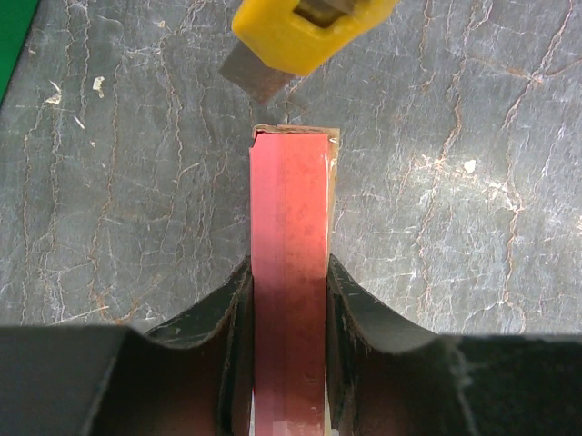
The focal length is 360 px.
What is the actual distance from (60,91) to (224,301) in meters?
0.17

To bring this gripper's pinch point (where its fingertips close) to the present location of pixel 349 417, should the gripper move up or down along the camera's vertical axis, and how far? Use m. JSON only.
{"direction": "down", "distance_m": 0.023}

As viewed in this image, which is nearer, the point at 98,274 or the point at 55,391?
the point at 55,391

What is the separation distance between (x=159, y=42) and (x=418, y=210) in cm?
16.4

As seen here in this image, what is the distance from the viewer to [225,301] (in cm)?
9.5

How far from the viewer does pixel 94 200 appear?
0.19m

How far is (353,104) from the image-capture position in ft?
0.61

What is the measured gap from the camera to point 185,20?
184 mm

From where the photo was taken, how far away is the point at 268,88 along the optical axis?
0.10 metres

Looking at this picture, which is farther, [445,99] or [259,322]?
[445,99]

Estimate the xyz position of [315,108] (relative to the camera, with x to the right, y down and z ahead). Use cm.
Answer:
(1.0, -5.8, 18.8)

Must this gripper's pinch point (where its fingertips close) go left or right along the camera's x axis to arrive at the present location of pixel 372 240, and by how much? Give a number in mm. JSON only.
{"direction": "right", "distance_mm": 44}

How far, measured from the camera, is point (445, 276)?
0.20 m

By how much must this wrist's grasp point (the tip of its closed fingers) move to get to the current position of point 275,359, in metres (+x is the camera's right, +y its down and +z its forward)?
(-0.005, 0.028, -0.030)

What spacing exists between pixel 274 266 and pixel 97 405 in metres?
0.09

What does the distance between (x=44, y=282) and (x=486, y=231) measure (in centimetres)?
24.9

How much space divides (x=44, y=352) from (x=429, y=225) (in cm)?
18.8

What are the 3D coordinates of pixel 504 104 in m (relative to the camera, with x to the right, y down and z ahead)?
(0.110, -0.061, 0.187)

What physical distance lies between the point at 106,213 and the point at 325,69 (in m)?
0.14

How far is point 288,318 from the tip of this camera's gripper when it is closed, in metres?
0.03

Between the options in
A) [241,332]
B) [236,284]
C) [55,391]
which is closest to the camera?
[55,391]

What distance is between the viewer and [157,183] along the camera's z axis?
19.3 cm

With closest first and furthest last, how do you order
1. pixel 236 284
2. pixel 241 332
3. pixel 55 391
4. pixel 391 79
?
pixel 55 391, pixel 241 332, pixel 236 284, pixel 391 79

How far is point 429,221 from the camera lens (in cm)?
19.4

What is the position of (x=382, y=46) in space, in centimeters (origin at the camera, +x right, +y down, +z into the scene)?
(4.5, -9.0, 18.4)

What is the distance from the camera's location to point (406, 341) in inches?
2.67

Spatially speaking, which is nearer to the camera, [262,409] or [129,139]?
[262,409]
